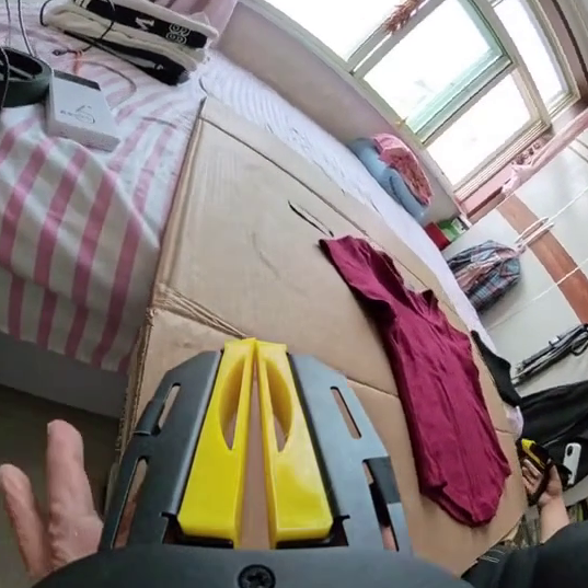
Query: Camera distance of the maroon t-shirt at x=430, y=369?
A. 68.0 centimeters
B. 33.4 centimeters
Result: A
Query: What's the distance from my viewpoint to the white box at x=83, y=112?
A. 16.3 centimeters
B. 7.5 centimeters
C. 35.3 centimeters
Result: C
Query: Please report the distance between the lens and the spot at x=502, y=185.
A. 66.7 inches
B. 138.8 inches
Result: B
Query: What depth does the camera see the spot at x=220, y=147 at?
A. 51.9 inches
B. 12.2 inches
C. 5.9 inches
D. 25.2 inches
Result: D
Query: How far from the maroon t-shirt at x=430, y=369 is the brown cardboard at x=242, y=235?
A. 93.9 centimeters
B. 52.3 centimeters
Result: B
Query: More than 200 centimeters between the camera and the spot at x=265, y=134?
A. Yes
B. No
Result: B
